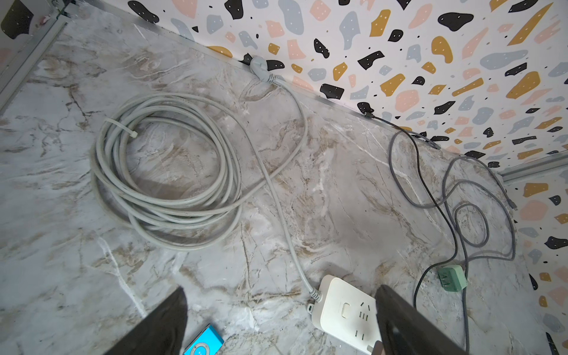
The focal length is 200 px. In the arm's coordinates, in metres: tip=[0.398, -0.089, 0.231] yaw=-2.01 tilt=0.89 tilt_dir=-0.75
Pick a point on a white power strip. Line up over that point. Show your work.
White power strip: at (344, 316)
Where the gripper would land: (227, 277)
Gap right in the image ≈ 0.174 m
Gap up in the image ≈ -0.052 m
Image right, in the arm's axes = (cos(yaw), sin(yaw)) = (cos(-2.01), sin(-2.01)) = (-0.425, -0.905)
Image up, in the arm's axes = (-sin(yaw), cos(yaw)) = (0.905, -0.425)
Move = gap right * image right + gap up * image up = 0.174 * (-0.425, -0.905) + (-0.052) * (0.905, -0.425) = (-0.121, -0.135) m
New position = tip + move = (0.398, -0.089) + (-0.121, -0.135) = (0.277, -0.224) m
Distance to move = sqrt((-0.121)^2 + (-0.135)^2) = 0.181 m
Already lined up (within 0.02 m)? 0.181 >= 0.02, so no
